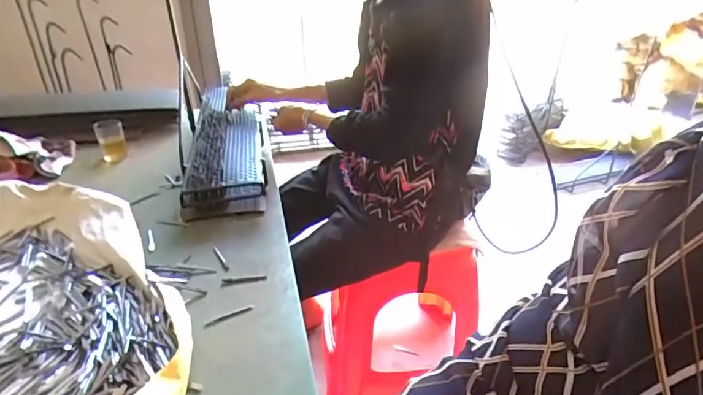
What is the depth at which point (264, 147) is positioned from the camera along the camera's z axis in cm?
116.9

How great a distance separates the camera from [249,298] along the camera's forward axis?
669mm

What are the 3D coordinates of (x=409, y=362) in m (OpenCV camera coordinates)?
(0.176, 0.500, 1.390)

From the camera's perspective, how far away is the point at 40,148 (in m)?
1.100

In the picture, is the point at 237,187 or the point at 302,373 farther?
the point at 237,187

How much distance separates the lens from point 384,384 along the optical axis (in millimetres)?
1113

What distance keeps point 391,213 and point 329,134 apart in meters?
0.233

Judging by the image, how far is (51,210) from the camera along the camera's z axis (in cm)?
85.5

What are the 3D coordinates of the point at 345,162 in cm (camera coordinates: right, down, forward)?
(-1.5, -8.0, 105.3)

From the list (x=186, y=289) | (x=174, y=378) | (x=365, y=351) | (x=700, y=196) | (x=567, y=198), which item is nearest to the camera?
(x=700, y=196)

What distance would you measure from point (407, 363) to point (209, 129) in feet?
2.923

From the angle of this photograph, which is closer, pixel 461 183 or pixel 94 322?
pixel 94 322

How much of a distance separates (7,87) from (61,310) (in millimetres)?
1372

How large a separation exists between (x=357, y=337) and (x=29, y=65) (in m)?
1.498

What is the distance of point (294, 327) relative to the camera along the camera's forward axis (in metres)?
0.618

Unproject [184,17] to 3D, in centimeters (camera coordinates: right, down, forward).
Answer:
(-75.8, -82.0, 208.4)

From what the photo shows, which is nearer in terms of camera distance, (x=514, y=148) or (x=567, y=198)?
(x=567, y=198)

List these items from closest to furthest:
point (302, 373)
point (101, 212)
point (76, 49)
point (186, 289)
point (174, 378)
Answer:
point (174, 378), point (302, 373), point (186, 289), point (101, 212), point (76, 49)

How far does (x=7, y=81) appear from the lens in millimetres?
1603

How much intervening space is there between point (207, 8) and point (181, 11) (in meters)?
0.405

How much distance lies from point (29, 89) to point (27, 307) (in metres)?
1.311

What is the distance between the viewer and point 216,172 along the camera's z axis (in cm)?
87.3

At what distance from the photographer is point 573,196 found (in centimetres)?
235.6
